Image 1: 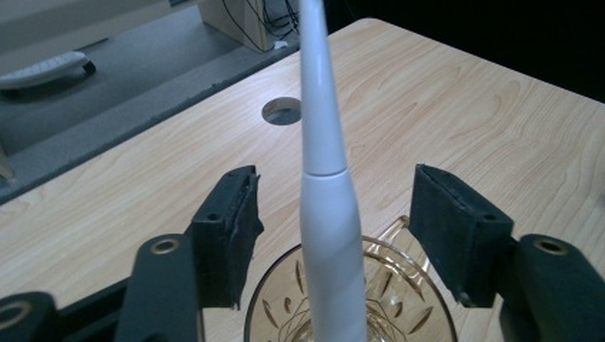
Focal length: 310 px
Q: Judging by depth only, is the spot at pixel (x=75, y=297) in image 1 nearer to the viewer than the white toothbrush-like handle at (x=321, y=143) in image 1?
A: Nope
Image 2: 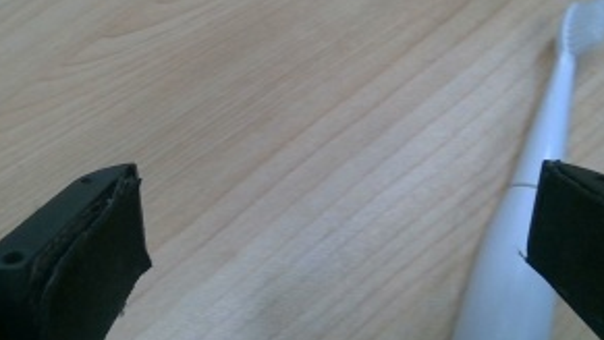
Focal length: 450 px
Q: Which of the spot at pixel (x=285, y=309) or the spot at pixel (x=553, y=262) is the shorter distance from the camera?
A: The spot at pixel (x=553, y=262)
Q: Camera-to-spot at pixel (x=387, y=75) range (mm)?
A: 187 millimeters
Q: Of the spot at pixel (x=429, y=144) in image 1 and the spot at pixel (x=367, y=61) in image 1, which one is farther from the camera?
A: The spot at pixel (x=367, y=61) in image 1
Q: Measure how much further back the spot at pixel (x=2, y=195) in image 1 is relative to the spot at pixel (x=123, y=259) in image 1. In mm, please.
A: 804 millimeters
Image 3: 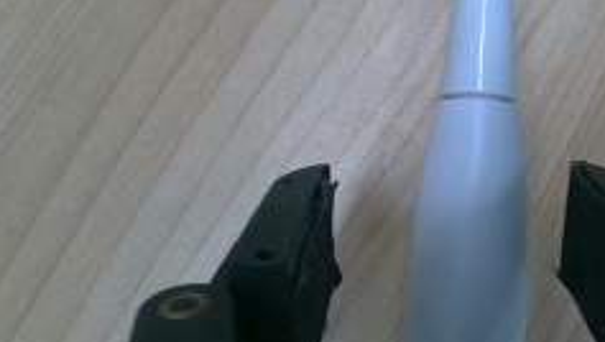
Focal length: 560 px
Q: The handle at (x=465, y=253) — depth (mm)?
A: 91 millimeters
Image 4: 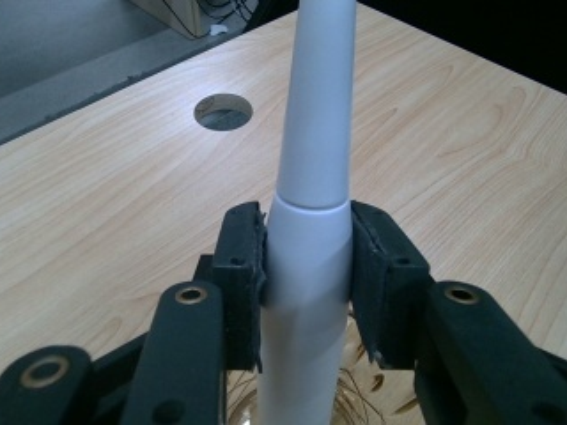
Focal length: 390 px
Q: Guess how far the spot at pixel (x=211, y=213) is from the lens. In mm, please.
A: 257 millimeters
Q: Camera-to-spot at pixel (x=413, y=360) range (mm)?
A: 80 millimeters
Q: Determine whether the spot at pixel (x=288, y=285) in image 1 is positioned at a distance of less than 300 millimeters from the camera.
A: Yep
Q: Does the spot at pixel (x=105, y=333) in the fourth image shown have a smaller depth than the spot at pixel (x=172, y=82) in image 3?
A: Nope
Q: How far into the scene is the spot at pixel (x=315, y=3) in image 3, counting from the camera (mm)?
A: 132 millimeters
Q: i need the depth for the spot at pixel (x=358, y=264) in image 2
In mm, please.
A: 161 millimeters
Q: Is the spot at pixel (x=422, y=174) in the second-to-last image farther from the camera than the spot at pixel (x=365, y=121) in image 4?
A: Nope
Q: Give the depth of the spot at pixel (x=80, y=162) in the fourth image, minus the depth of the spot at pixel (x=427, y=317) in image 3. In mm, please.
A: 169 millimeters
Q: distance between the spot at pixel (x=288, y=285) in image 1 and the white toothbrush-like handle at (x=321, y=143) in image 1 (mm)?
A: 76 millimeters
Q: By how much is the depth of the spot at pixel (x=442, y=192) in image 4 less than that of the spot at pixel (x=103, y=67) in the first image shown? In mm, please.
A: 1251 millimeters
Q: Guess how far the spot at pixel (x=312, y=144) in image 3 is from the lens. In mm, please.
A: 131 millimeters
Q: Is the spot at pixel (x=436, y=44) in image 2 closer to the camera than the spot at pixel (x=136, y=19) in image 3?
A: Nope
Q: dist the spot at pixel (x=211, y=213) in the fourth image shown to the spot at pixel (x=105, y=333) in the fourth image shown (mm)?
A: 97 millimeters
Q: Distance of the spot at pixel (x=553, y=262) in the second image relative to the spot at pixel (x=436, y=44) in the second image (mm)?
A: 121 millimeters
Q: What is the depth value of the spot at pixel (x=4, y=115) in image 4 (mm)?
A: 1152 millimeters
